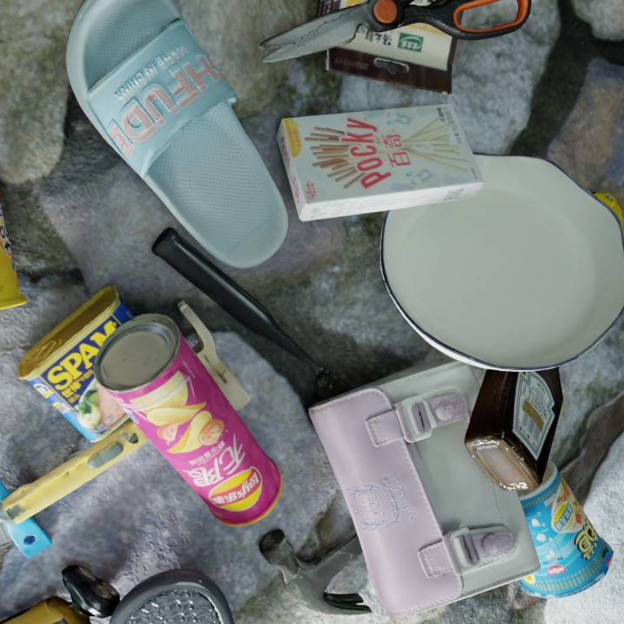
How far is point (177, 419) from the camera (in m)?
0.60
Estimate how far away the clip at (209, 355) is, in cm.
67.7
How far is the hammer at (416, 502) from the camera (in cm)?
77.6
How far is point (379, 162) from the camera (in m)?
0.65
